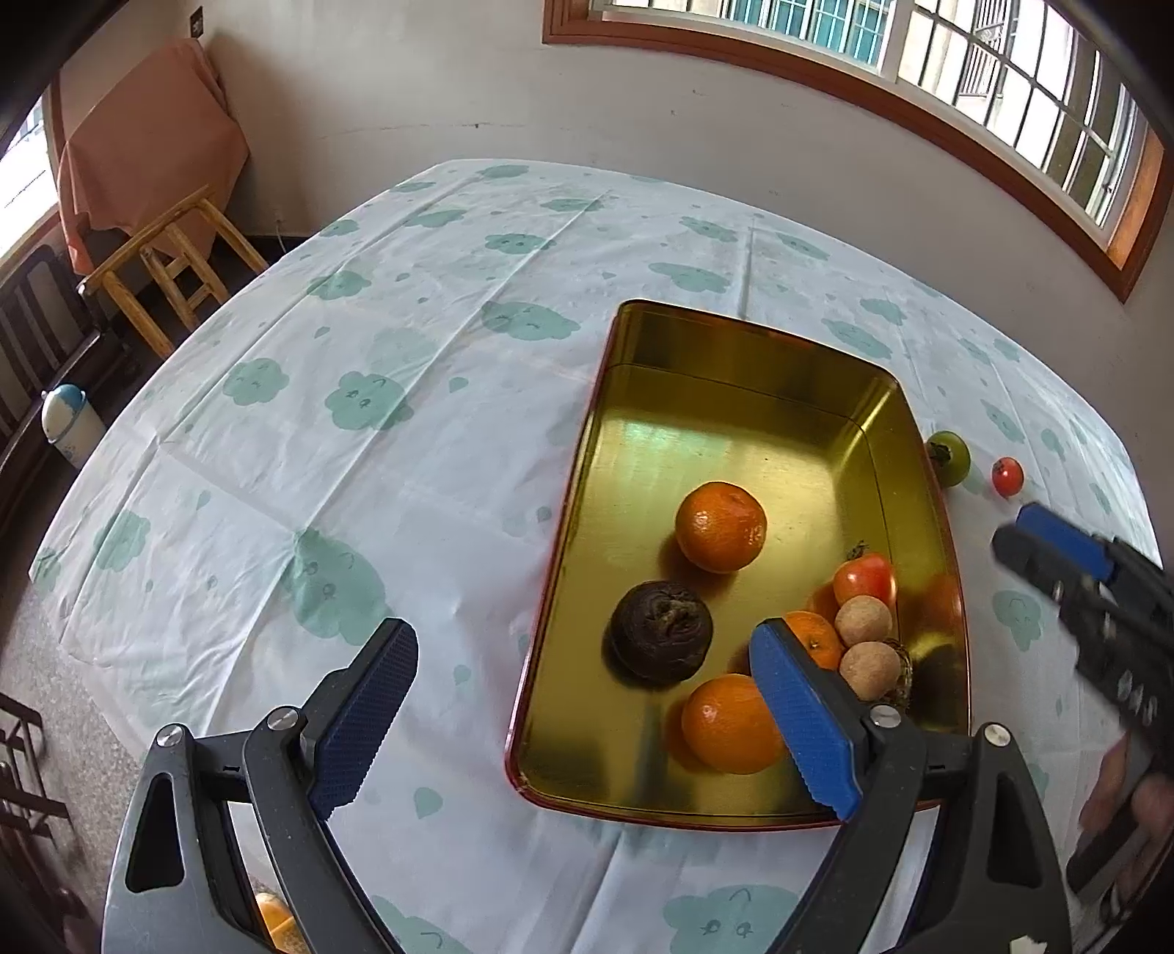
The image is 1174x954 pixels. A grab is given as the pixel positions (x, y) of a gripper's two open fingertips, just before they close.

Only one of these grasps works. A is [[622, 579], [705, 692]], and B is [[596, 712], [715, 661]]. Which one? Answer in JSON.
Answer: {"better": "A", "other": "slips"}

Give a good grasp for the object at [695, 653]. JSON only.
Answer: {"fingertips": [[626, 580], [694, 696]]}

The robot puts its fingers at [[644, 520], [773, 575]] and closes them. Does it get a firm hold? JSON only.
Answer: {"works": true}

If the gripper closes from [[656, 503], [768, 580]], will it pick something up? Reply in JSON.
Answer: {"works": true}

